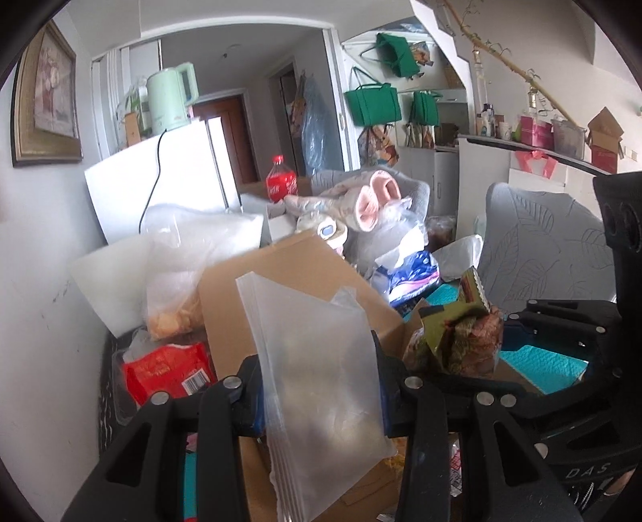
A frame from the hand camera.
How long would a straight line from the point at [225, 197] to the red snack pack at [169, 369] be? Use mm.
658
How much farther than the point at [172, 98] is the point at [439, 214] from the camera? Use mm.
1272
Now find how far the cola bottle at [281, 180] is from the point at [172, 98]. Use mm.
494
What is the Euclidean distance between the point at [485, 116] and the point at [377, 438]? Use mm.
1826
depth of the cola bottle at [281, 180] relative to the red snack pack at [169, 369], how much more
Use mm.
388
In this image, is the point at [482, 209] over 700 mm away from the camera? (Y/N)
Y
Tell me how far into the scene the point at [399, 352] sits, measured from the camera. Use mm.
305
What's the as-the-crow-flies distance from the point at [399, 352] to the point at [482, 209]? Use mm.
1544
